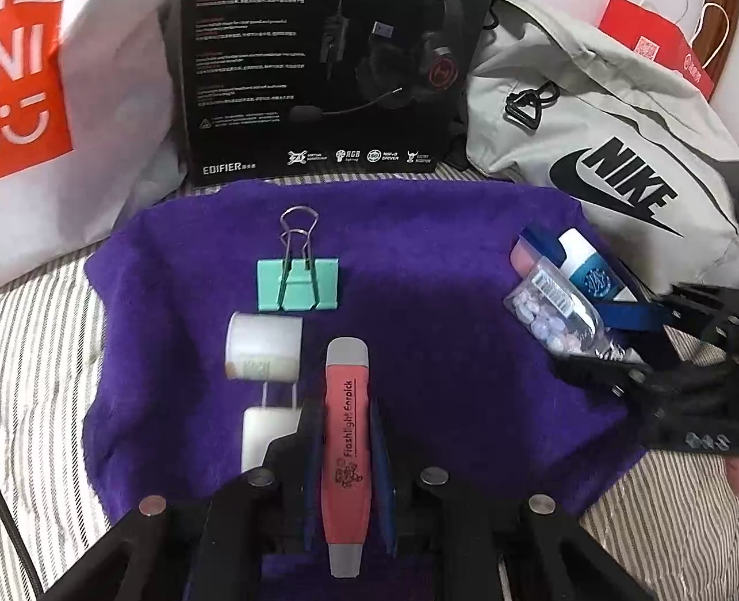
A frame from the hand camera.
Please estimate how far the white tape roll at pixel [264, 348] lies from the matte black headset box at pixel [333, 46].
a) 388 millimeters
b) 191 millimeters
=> b) 191 millimeters
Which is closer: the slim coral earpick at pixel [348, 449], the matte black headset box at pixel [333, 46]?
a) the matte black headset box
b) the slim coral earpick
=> b) the slim coral earpick
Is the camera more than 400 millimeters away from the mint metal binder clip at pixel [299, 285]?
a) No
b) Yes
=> a) No
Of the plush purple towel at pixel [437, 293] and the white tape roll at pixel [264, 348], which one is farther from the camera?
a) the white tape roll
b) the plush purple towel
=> b) the plush purple towel
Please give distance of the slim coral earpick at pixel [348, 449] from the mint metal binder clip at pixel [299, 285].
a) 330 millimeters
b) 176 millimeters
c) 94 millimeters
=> c) 94 millimeters
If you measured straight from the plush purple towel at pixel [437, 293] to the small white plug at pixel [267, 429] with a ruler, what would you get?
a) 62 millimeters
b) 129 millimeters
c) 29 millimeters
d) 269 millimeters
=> b) 129 millimeters
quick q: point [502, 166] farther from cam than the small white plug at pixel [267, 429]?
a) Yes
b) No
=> a) Yes
